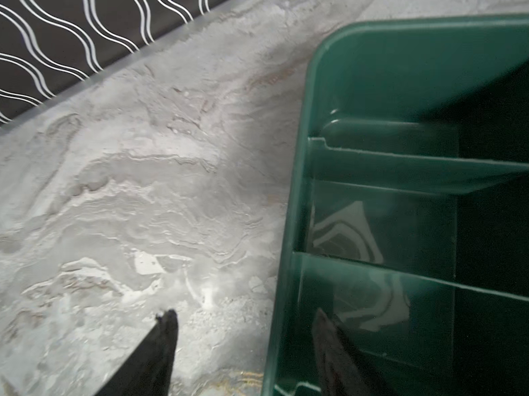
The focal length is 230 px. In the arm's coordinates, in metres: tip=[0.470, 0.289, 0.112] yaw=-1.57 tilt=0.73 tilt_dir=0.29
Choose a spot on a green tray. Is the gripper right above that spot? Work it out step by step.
Green tray: pixel (388, 69)
Going straight down, the gripper lands at: (274, 289)
Gap right in the picture ~ 0.087 m
Gap up in the picture ~ 0.137 m
Picture right, in the arm's axes = (cos(yaw), sin(yaw)) = (cos(-1.57), sin(-1.57)) = (0.001, -1.000)
Picture up, in the arm's axes = (-sin(yaw), cos(yaw)) = (1.000, 0.001)
Move = gap right * picture right + gap up * picture up = 0.087 * (0.001, -1.000) + 0.137 * (1.000, 0.001) = (0.137, -0.087) m
Goal = tip + move = (0.470, 0.289) + (0.137, -0.087) = (0.607, 0.202) m
Distance to move = sqrt(0.137**2 + (-0.087)**2) = 0.162 m
Lined up (within 0.02 m)? 0.162 >= 0.02, so no
